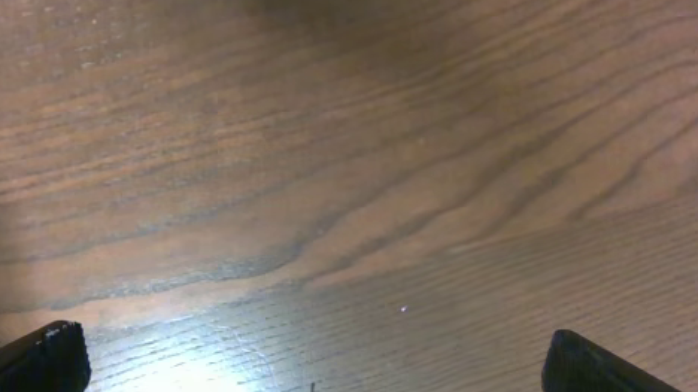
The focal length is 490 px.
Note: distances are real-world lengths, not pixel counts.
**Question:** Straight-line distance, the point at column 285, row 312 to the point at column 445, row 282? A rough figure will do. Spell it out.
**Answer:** eighty-four millimetres

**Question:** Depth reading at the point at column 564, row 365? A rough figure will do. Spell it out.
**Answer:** ninety-two millimetres

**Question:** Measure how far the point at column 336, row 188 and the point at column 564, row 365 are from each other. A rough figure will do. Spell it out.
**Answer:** one hundred sixty-four millimetres

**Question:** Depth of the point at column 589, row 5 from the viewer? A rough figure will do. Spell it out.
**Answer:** two hundred sixty-three millimetres

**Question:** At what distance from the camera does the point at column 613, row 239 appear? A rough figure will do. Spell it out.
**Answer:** two hundred seventy-three millimetres

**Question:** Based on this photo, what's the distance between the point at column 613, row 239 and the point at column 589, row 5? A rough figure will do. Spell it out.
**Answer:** one hundred twenty-six millimetres

